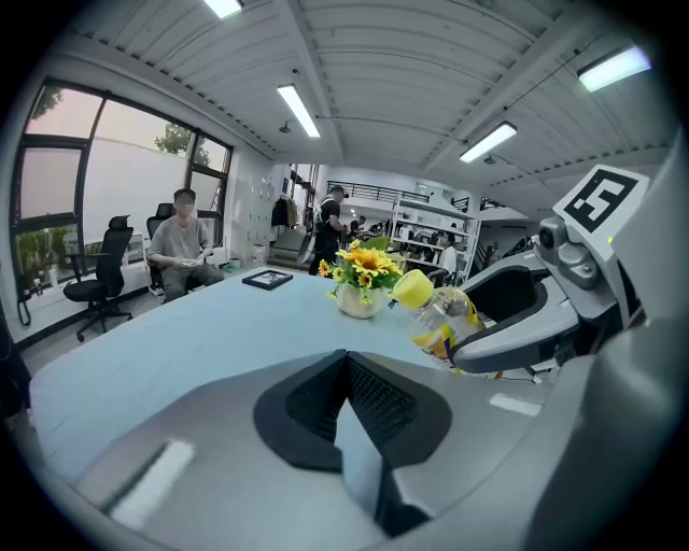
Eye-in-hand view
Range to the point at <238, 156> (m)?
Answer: 2.605
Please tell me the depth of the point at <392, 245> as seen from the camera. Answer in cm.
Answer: 278.9
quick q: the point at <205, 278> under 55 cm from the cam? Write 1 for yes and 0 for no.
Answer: 0
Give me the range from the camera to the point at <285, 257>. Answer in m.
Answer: 3.967
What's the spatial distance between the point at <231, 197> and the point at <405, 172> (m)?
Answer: 3.871
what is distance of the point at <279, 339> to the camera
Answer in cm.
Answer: 27.4
